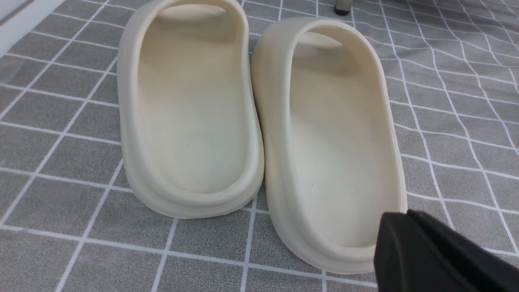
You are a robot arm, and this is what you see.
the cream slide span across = 0.094 meters.
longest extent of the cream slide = 0.172 meters.
